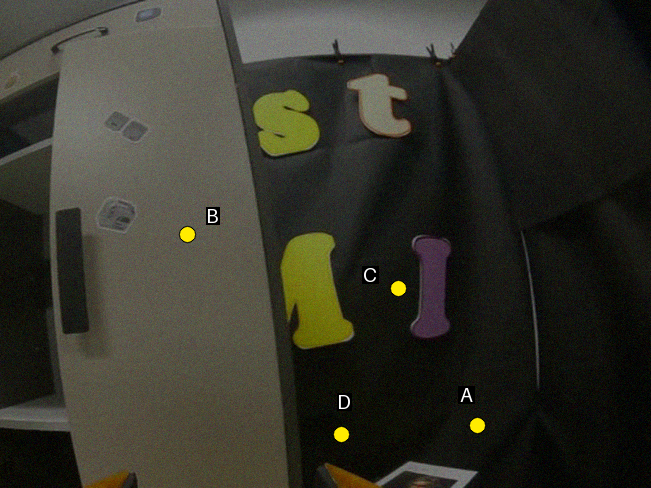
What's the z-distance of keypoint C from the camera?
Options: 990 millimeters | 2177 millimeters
990 millimeters
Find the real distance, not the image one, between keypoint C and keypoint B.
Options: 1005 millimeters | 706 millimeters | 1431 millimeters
706 millimeters
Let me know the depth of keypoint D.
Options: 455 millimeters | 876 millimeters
876 millimeters
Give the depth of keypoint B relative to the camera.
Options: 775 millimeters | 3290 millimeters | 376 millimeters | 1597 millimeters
376 millimeters
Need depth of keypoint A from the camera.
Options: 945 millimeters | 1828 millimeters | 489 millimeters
945 millimeters
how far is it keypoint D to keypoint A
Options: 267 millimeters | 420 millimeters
420 millimeters
